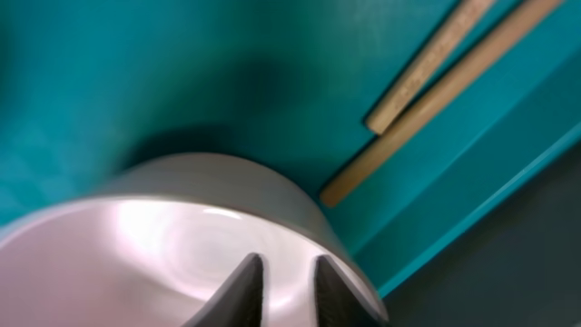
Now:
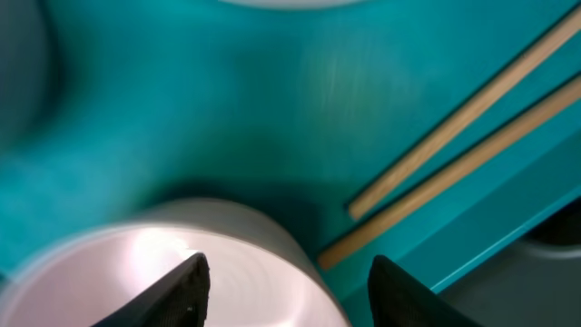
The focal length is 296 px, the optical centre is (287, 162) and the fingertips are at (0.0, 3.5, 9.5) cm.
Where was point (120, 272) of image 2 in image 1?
[109, 238]
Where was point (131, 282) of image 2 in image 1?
[123, 247]
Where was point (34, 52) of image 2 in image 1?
out of view
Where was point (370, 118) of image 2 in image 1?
out of view
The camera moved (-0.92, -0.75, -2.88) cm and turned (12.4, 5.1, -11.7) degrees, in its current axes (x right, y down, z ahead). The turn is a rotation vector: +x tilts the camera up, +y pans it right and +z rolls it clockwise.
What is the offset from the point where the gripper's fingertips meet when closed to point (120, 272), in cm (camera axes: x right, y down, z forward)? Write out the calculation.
Same point in image 1: (109, 238)
Lens distortion: small
Without the rotation = (109, 238) rotated by (-12.4, -5.1, 11.7) degrees = (35, 271)
Shift in x = 35 - 120 = -85 px
Pixels from centre = 35 - 287 = -252 px
Depth = (focal length · move right - pixels from centre · move ahead) / shift = (296 · (-0.92) - (-252) · (-2.88)) / (-85) = (-272.32 - 725.76) / (-85) = -998.08 / (-85) = 11.7 cm
Right of the camera = (x - centre x) · depth / focal length = (120 - 287) · 11.7 / 296 = -6.6 cm
Down from the camera = (y - centre y) · depth / focal length = (272 - 162) · 11.7 / 296 = 4.3 cm
Offset = (right, down, depth) - fingertips = (-6.6, 4.3, 11.7) - (0.0, 3.5, 9.5) = (-6.6, 0.8, 2.2) cm
Would the fingertips close on that exact spot? no
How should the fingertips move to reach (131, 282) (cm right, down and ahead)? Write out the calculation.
Same point in image 1: (123, 247)
Lens distortion: small
Without the rotation = (123, 247) rotated by (-12.4, -5.1, 11.7) degrees = (48, 285)
Shift in x = 48 - 131 = -83 px
Pixels from centre = 48 - 287 = -239 px
Depth = (focal length · move right - pixels from centre · move ahead) / shift = (296 · (-0.92) - (-239) · (-2.88)) / (-83) = (-272.32 - 688.32) / (-83) = -960.64 / (-83) = 11.6 cm
Right of the camera = (x - centre x) · depth / focal length = (131 - 287) · 11.6 / 296 = -6.1 cm
Down from the camera = (y - centre y) · depth / focal length = (282 - 162) · 11.6 / 296 = 4.7 cm
Offset = (right, down, depth) - fingertips = (-6.1, 4.7, 11.6) - (0.0, 3.5, 9.5) = (-6.1, 1.2, 2.1) cm
Would the fingertips close on that exact spot? no
